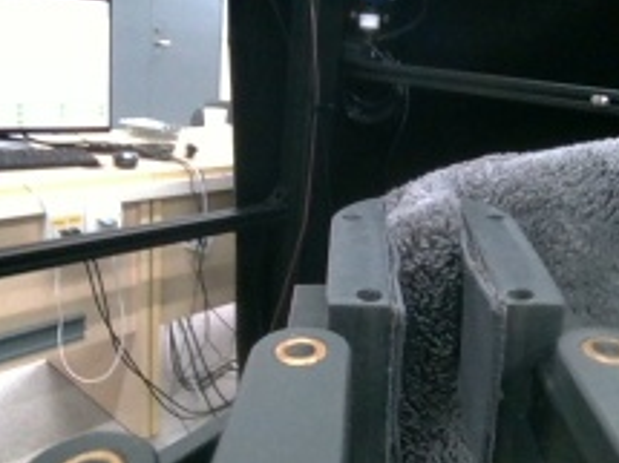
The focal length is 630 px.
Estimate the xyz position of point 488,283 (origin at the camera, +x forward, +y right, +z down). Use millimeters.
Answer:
(84, 24, 7)

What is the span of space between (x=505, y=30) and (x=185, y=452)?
1.22 meters

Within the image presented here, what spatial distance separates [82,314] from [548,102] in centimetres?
111.7

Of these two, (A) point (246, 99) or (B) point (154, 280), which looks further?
(B) point (154, 280)

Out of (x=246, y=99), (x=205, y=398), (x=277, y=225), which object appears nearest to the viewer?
(x=246, y=99)

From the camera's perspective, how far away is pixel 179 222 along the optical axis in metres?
1.23

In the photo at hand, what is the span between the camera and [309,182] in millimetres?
1368

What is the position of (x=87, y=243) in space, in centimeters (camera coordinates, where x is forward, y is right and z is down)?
(109.7, -37.7, 1.9)

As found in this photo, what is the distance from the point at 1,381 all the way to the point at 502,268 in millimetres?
2151

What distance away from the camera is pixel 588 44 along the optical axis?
1039 millimetres

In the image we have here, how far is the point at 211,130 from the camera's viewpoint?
6.660ft

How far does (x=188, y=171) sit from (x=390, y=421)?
5.076 ft

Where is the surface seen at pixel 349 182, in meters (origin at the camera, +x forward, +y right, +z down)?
(1.458, 0.096, -0.115)

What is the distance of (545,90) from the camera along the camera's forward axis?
105.2 centimetres

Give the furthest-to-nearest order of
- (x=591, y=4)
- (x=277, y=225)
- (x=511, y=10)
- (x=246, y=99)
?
(x=277, y=225)
(x=246, y=99)
(x=511, y=10)
(x=591, y=4)

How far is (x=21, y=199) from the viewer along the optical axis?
1.31 meters

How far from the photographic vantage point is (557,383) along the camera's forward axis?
0.07m

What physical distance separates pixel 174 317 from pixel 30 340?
0.37 meters

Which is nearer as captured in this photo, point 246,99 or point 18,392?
point 246,99

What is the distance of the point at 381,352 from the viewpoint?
81 millimetres

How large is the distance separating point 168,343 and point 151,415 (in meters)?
0.19

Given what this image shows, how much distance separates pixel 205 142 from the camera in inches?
73.67
